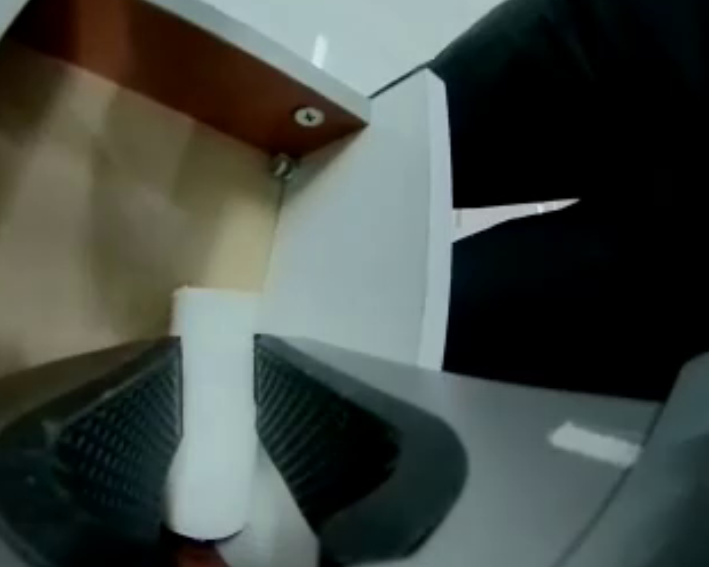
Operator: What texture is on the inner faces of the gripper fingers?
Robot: Ridged, grid-like texture
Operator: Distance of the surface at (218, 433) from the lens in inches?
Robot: around 5 in
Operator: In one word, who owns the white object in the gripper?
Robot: Unknown
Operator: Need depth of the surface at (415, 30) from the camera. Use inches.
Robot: around 48 in
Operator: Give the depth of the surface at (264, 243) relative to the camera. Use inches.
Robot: around 6 in
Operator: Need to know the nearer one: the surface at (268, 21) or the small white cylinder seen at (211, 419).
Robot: the small white cylinder seen at (211, 419)
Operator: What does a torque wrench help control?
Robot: How tightly a fastener is turned
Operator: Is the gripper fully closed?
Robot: No, partly open around an object
